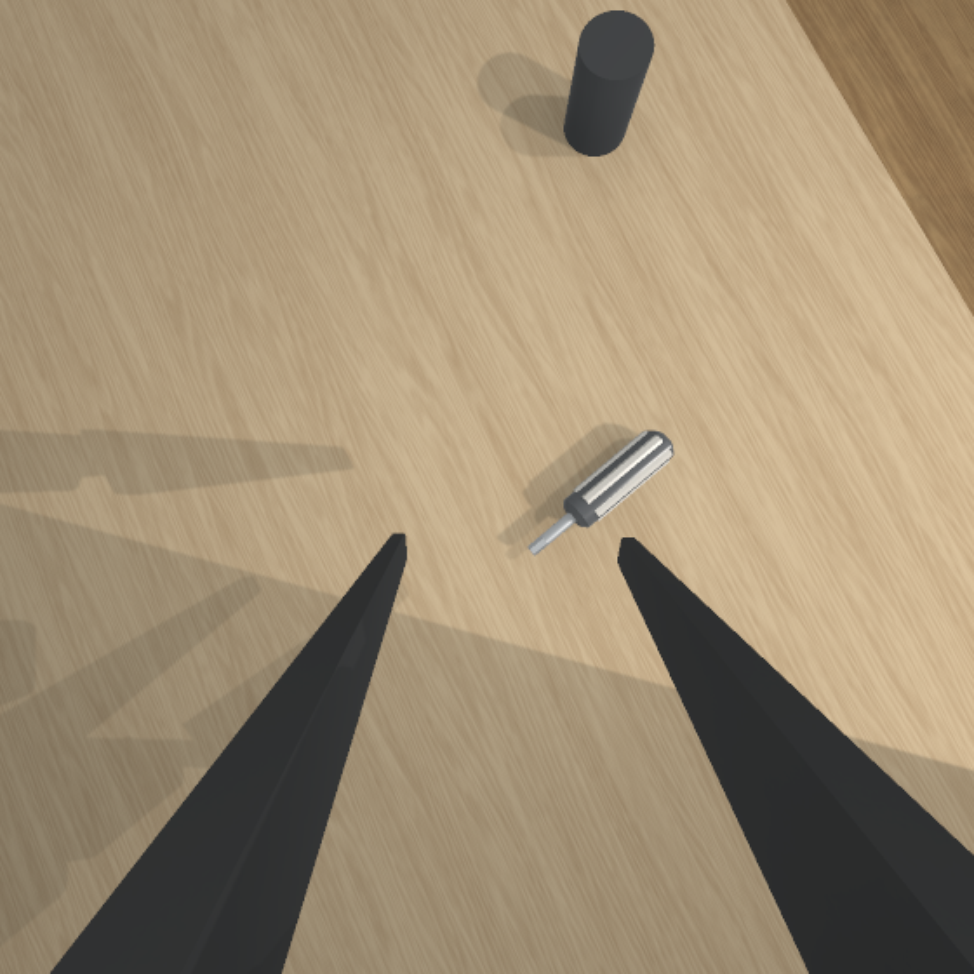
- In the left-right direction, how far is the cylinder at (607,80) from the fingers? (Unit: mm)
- Right: 54mm.
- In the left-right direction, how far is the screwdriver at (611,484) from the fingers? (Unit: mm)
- Right: 58mm.
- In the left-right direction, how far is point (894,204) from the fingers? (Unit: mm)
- Right: 244mm.
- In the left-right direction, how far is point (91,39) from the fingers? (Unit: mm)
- Left: 275mm.
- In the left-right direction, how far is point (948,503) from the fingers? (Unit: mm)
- Right: 263mm.
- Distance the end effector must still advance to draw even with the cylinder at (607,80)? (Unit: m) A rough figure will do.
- 0.15m.
